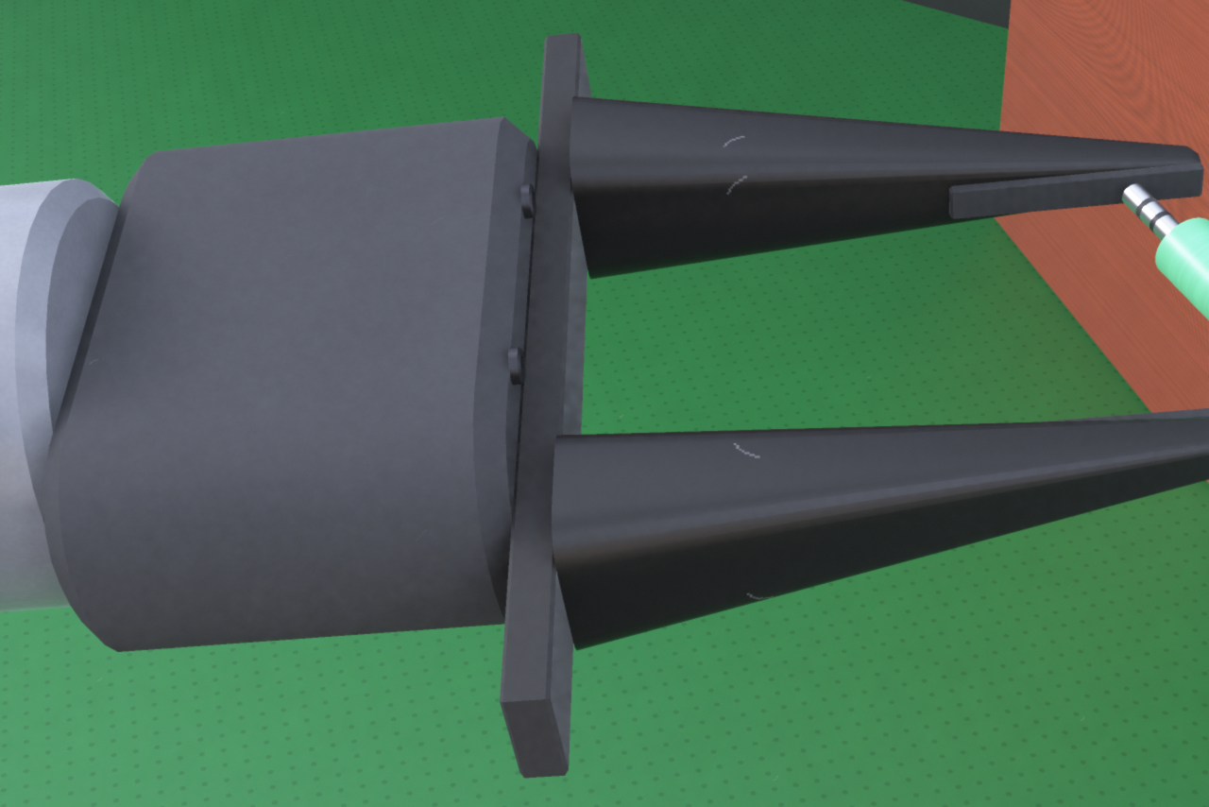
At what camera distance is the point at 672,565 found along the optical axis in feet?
0.83

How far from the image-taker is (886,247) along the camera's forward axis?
2.31m

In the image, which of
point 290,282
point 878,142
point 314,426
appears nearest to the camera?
point 314,426

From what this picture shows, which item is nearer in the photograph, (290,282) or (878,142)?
(290,282)

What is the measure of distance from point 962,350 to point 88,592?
6.299 feet

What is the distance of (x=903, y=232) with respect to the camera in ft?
7.66

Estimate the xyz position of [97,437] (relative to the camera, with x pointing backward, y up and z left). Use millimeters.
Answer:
(-263, -4, 65)

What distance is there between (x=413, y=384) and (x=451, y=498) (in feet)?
0.06

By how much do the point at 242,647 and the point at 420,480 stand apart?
156.4 centimetres

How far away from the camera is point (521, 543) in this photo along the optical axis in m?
0.25

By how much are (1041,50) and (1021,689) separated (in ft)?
2.50

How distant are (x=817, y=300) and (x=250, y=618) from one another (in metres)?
1.98

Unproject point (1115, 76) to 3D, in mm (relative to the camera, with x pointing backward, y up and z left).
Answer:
(-1981, 318, -497)

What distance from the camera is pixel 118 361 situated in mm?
272

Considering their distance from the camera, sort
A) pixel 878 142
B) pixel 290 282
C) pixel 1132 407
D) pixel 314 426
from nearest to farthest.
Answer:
pixel 314 426, pixel 290 282, pixel 878 142, pixel 1132 407

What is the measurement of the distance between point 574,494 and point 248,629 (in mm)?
50

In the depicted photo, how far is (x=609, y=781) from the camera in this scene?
1.63m

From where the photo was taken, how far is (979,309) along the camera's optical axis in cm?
219.5

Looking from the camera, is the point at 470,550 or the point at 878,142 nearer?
the point at 470,550

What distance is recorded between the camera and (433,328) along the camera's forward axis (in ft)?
0.88

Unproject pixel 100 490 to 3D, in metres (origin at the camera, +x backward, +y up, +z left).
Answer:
(-0.259, -0.011, 0.064)

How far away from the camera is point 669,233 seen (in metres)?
0.31
